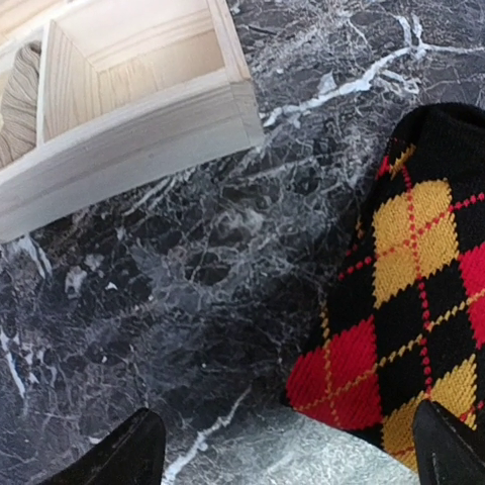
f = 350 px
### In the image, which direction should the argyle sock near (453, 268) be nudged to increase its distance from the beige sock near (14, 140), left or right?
right

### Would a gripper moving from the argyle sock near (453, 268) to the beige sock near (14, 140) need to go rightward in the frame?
no

